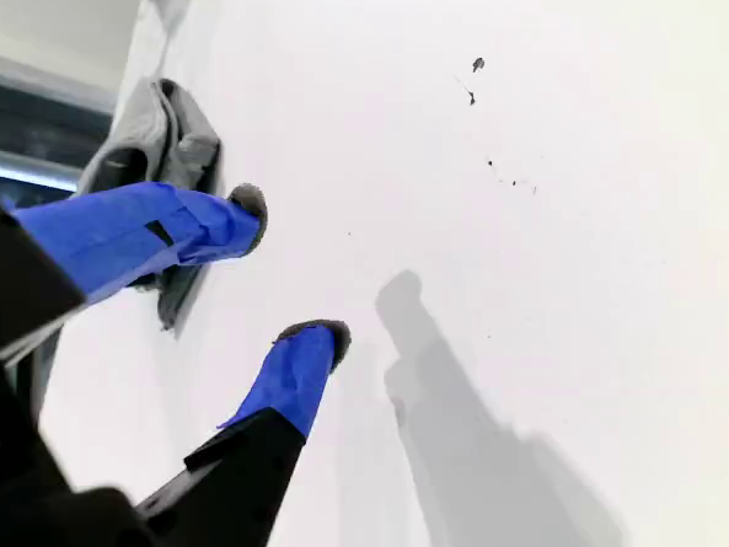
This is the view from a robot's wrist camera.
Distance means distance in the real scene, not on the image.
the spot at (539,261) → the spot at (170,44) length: 381 mm.
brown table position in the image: No brown table in this image.
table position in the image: (524,283)
